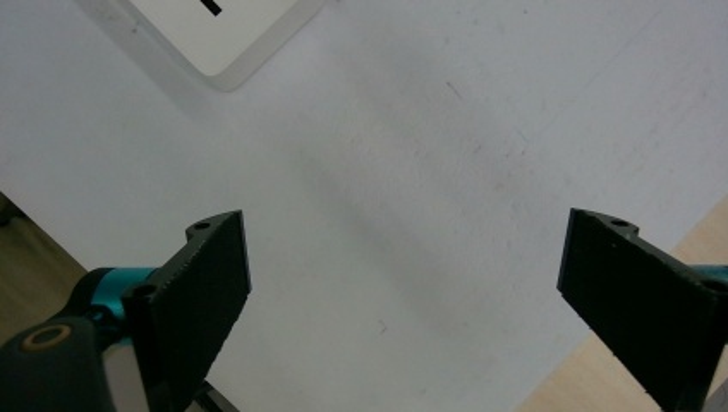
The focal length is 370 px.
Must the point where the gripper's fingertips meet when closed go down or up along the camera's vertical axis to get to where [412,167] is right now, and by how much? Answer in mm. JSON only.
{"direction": "up", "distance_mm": 33}

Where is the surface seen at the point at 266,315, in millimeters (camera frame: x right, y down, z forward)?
(-59, 66, 228)

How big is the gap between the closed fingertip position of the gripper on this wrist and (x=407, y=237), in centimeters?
12.2

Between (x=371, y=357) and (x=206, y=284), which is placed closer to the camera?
(x=206, y=284)

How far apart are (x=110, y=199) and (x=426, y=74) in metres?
0.205

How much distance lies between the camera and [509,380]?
0.240 metres

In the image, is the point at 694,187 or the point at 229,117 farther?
the point at 694,187

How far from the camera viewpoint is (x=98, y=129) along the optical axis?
218 mm

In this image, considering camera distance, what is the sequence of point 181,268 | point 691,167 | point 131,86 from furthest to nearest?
1. point 691,167
2. point 131,86
3. point 181,268

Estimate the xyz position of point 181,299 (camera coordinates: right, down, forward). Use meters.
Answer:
(-0.034, 0.017, 0.069)

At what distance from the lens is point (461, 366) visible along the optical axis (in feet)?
0.780

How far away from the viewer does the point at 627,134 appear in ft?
0.786

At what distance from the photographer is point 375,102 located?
0.748 ft

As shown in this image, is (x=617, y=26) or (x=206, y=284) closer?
(x=206, y=284)

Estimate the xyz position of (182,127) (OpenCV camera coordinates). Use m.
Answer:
(-0.107, -0.047, 0.221)

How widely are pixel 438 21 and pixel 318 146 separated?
0.107 m

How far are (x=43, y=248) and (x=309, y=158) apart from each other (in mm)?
259

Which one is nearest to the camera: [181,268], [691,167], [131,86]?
[181,268]

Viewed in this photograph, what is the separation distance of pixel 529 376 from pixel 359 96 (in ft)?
0.689

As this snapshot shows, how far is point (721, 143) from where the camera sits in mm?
244

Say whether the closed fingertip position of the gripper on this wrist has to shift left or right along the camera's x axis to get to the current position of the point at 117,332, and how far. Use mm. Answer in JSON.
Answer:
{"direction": "left", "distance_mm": 51}

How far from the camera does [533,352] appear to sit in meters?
0.241

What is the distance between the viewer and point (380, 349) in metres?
0.234

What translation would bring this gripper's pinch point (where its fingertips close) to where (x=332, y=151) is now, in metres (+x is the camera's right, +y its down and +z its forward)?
(-0.027, -0.042, 0.115)

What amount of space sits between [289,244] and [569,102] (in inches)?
7.80

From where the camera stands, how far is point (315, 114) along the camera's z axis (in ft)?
0.741

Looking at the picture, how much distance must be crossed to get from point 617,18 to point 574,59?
39 mm
